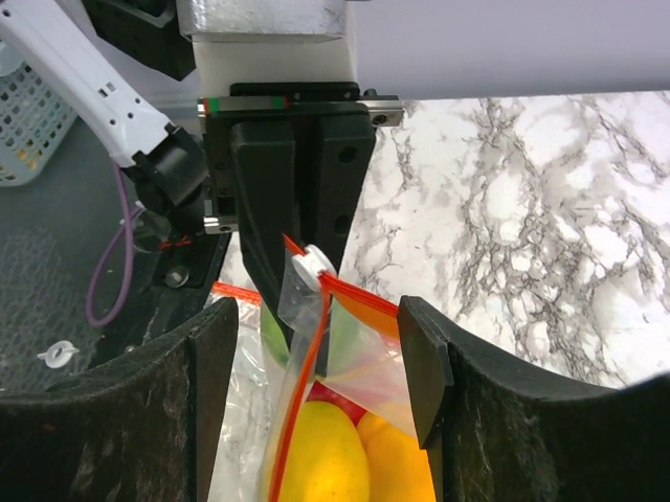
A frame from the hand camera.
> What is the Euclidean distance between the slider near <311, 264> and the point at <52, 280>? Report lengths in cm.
54.2 cm
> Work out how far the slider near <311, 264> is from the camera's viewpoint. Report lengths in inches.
6.1 in
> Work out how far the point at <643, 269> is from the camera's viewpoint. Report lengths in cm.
44.0 cm
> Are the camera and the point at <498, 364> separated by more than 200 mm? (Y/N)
N
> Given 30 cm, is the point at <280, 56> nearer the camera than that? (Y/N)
Y
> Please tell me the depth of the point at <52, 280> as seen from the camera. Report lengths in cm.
54.7 cm
